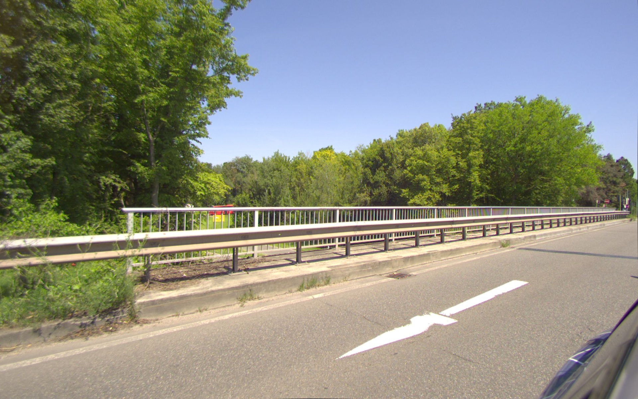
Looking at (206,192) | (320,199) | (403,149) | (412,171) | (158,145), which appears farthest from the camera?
(320,199)

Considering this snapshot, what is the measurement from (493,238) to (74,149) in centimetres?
1391

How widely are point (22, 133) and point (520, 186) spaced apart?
149 feet

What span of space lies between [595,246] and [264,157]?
213 feet

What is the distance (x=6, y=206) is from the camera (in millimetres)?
7180

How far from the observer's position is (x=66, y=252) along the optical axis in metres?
3.79

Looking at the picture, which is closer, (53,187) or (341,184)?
(53,187)

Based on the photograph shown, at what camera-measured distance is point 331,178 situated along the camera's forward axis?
48140 mm

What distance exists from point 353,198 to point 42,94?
41.1 metres

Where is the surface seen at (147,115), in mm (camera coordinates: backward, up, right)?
(-13247, 3086, -6707)

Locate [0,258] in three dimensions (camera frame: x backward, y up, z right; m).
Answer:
(-3.43, -0.63, -3.27)

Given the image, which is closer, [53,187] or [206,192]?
[53,187]

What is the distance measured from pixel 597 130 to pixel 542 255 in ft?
154

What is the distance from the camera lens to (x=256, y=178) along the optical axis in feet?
241

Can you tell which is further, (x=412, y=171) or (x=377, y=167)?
(x=377, y=167)

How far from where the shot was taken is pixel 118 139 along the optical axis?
1268 centimetres

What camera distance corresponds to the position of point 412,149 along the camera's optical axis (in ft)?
134

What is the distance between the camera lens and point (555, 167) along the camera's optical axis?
37.3 meters

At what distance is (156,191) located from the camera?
1350cm

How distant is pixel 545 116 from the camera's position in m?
36.6

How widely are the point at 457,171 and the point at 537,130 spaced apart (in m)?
9.04

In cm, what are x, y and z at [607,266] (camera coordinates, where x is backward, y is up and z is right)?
(-752, -156, 668)

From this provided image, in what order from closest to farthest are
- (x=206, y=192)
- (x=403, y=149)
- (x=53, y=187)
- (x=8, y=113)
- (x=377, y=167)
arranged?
(x=8, y=113) → (x=53, y=187) → (x=206, y=192) → (x=403, y=149) → (x=377, y=167)
